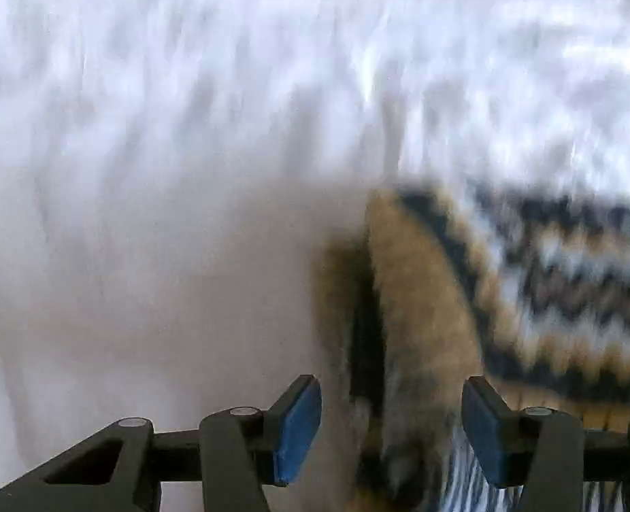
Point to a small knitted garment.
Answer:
(589, 287)

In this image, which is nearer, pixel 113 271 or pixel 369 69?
pixel 113 271

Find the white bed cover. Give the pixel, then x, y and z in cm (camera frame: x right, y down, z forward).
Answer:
(125, 124), at (-13.1, -8.8, 31.9)

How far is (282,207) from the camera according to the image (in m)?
0.293

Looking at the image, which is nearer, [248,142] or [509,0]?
[248,142]

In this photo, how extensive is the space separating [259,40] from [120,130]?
0.145m

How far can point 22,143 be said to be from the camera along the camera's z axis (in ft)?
0.963

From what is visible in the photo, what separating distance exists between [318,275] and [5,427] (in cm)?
18.4

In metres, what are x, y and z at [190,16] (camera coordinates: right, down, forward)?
(-0.117, -0.210, 0.404)

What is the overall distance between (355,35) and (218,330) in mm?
294

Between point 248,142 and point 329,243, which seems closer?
point 329,243

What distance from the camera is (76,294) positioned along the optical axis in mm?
245

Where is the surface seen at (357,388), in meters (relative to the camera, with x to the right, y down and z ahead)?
(0.019, 0.063, 0.233)

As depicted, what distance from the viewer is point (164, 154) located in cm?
30.8

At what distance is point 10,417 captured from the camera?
207 millimetres

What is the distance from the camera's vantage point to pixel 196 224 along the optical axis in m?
0.281

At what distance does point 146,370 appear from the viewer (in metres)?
0.232

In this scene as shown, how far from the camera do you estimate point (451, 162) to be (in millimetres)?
333

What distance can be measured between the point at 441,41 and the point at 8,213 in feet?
1.258
